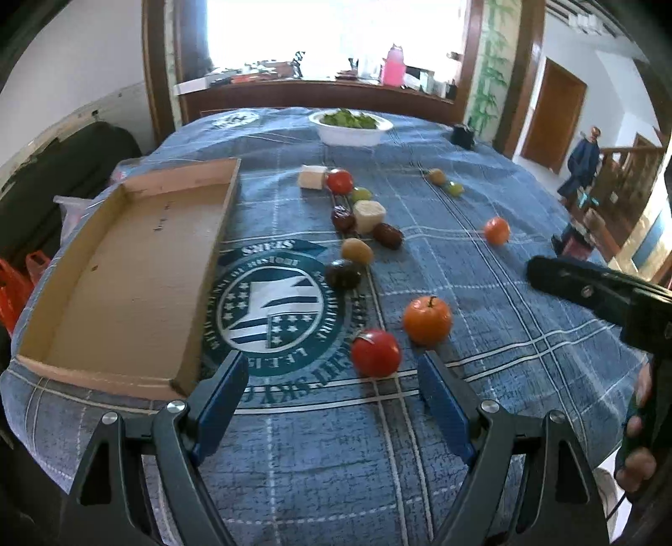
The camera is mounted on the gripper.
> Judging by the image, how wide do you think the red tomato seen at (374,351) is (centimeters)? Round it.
3 cm
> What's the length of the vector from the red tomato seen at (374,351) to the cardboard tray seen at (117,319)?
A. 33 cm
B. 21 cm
B.
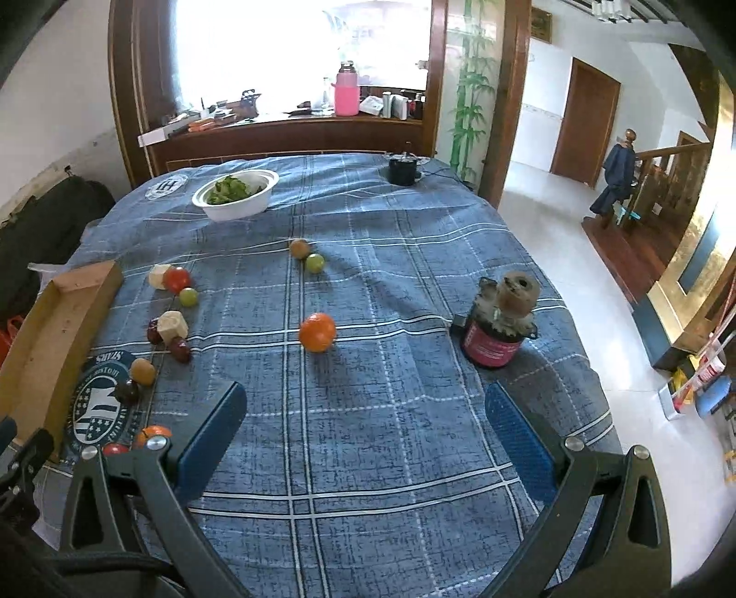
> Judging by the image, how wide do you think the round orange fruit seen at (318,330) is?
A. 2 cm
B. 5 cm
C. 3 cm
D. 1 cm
C.
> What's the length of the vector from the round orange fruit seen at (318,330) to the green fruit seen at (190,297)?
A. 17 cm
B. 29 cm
A.
